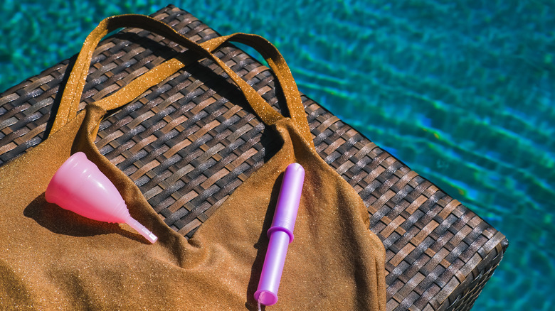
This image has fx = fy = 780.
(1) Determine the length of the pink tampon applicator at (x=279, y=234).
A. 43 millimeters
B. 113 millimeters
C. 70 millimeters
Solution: B
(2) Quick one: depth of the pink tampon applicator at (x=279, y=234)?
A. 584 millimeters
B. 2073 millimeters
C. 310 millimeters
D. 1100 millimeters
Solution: A
